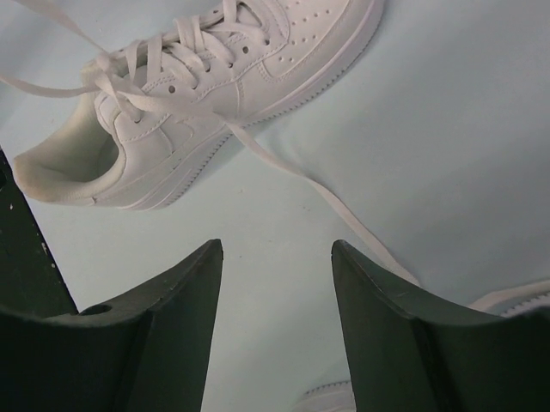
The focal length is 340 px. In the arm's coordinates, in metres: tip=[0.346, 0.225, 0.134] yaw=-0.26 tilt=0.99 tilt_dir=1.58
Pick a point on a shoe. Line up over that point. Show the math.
Shoe: pixel (329, 398)
Where the gripper would land: (336, 236)
Offset right in the image ≈ -0.002 m
Offset up in the image ≈ -0.115 m
Image right, in the arm's axes = (cos(yaw), sin(yaw)) = (cos(-0.26), sin(-0.26)) = (0.966, -0.257)
Image up, in the arm's axes = (-sin(yaw), cos(yaw)) = (0.257, 0.966)
Move = offset right × image right + offset up × image up = -0.002 × (0.966, -0.257) + (-0.115) × (0.257, 0.966) = (-0.031, -0.111) m
Target = tip + move = (0.346, 0.225) + (-0.031, -0.111) = (0.315, 0.114) m
Distance to move = √((-0.031)² + (-0.111)²) = 0.115 m
Already lined up (within 0.02 m)? 0.115 ≥ 0.02, so no
